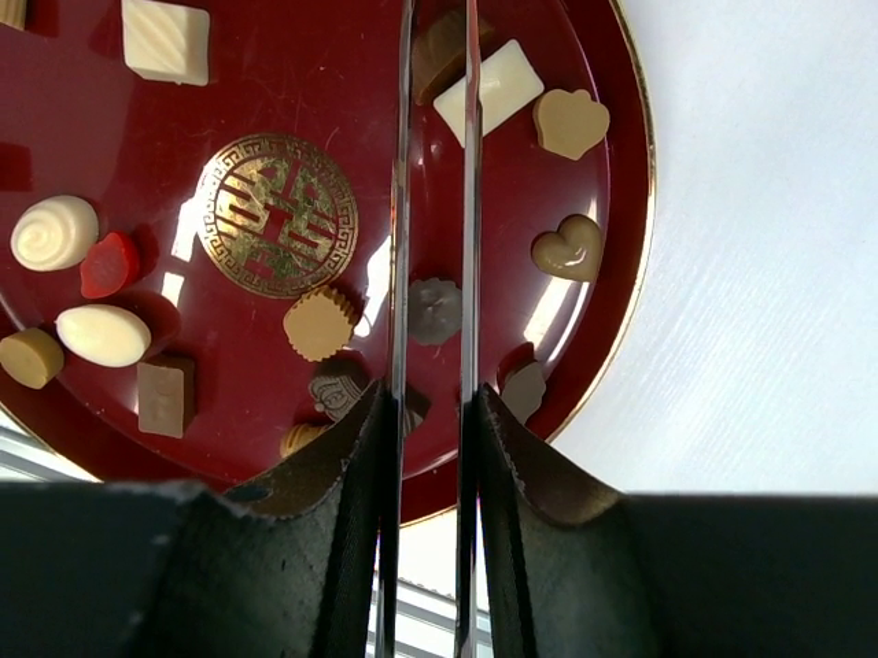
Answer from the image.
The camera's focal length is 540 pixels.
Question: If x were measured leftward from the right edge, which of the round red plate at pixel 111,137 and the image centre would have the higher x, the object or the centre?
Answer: the object

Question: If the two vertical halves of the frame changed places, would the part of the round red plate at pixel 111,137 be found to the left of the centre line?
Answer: no

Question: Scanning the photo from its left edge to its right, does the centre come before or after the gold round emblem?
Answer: after

